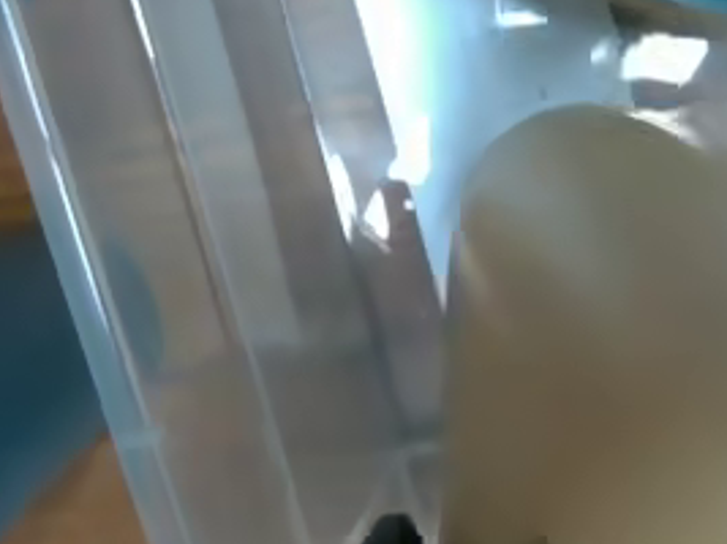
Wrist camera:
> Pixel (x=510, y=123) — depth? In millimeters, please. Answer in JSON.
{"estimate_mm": 259}
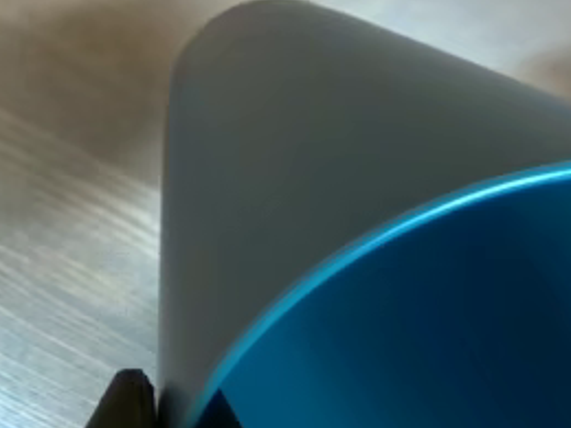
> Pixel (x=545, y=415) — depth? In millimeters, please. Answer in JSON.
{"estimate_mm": 142}
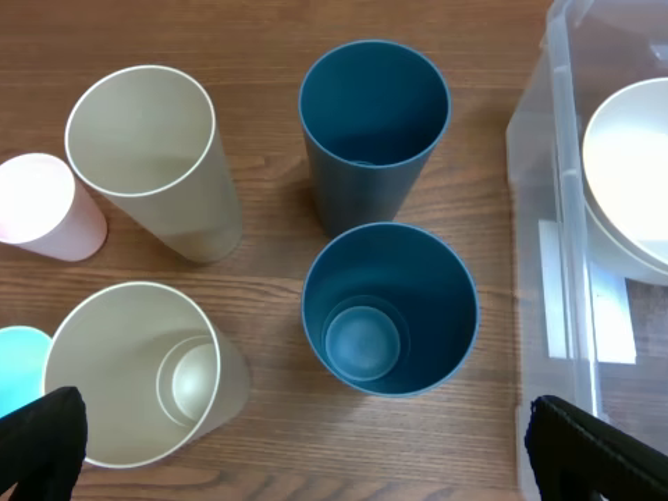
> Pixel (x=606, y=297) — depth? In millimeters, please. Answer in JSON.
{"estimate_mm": 404}
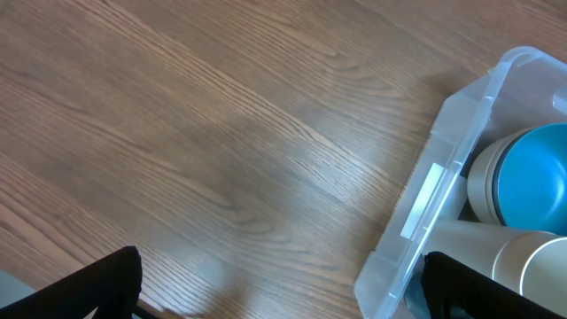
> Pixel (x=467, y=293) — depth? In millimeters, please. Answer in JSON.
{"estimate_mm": 73}
